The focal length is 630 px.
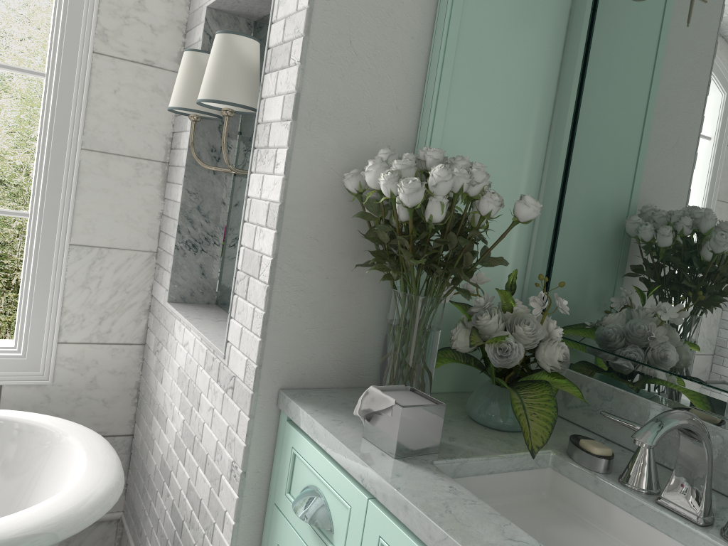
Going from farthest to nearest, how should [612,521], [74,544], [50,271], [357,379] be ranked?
[74,544], [50,271], [357,379], [612,521]

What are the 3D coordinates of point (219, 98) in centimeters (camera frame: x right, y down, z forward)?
(-40, -41, 174)

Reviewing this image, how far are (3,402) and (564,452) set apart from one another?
2039mm

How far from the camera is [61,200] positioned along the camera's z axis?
237cm

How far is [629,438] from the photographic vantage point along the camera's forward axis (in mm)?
1522

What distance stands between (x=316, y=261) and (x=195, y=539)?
909mm

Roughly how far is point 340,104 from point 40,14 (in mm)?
6448

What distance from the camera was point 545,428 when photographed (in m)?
1.36

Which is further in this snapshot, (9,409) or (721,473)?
(9,409)

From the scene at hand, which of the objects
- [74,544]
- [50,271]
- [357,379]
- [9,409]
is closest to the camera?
[357,379]

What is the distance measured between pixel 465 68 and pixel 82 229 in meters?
1.60

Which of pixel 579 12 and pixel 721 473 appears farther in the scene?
pixel 579 12

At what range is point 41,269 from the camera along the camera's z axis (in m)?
2.37

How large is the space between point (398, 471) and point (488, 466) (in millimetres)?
253

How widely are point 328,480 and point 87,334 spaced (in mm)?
1539

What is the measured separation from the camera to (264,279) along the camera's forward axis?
155 centimetres

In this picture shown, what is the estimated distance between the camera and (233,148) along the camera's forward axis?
2.39 metres

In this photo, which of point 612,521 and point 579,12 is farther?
point 579,12

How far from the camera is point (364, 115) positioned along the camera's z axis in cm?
160

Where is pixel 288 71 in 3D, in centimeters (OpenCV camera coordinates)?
(-18, -43, 155)

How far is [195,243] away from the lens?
93.1 inches

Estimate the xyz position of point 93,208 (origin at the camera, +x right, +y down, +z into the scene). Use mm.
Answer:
(-1045, -146, 2433)

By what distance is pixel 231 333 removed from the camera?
5.64 ft
